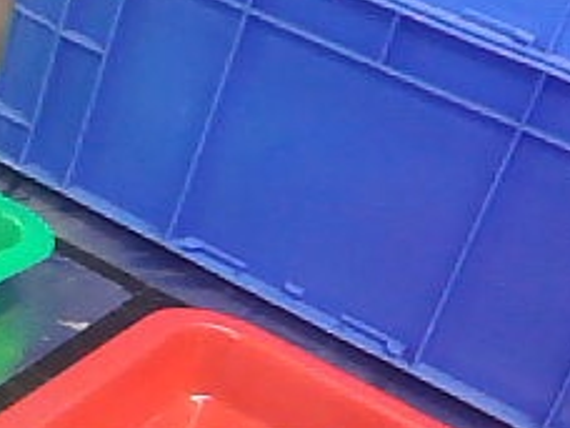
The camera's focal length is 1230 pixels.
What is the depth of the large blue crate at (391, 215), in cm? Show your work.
Real size ~ 16.3 cm
Endpoints: (344, 337), (467, 22)
Size in the image = sqrt((467 - 344)**2 + (337 - 22)**2) = 338 px
Depth = focal length * real size / size in the image = 1230 * 16.3 / 338 = 59.3 cm
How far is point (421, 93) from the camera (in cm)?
55.7
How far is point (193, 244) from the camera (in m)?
0.63
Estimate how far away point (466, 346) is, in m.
0.58
